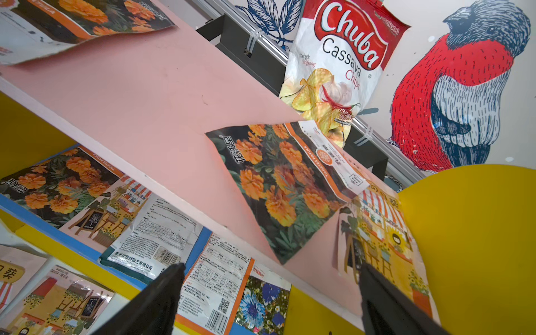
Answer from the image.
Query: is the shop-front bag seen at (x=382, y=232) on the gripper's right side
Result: yes
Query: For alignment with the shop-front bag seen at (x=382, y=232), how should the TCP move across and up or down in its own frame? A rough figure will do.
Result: In gripper coordinates, pointing the fingers straight at the shop-front bag seen at (x=382, y=232) calls for a shift of 12 centimetres right and 6 centimetres down.
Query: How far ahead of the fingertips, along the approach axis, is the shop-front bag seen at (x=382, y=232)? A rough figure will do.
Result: In the gripper's forward direction, the gap from the tips to the shop-front bag seen at (x=382, y=232) measures 9 centimetres.
